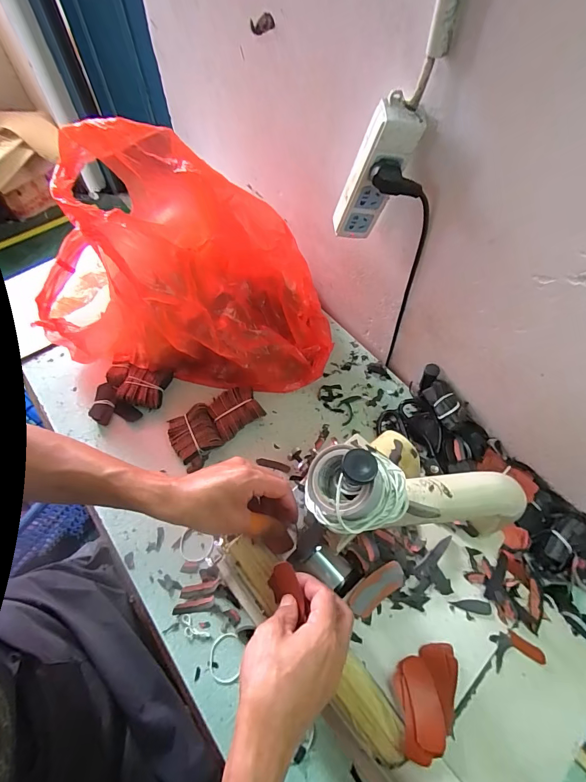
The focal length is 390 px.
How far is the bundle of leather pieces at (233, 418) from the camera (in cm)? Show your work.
Edges: (217, 431), (259, 403)
Physical size: about 8.6 cm
Size in the image = sqrt((259 - 217)^2 + (431 - 403)^2) = 50 px
Distance = focal length * physical size / size in the image = 390 * 8.6 / 50 = 67.1 cm
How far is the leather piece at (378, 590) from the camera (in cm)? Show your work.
Edges: (351, 610), (400, 566)
Physical size: about 6.8 cm
Size in the image = sqrt((400 - 351)^2 + (610 - 566)^2) = 66 px
Distance = focal length * physical size / size in the image = 390 * 6.8 / 66 = 40.2 cm
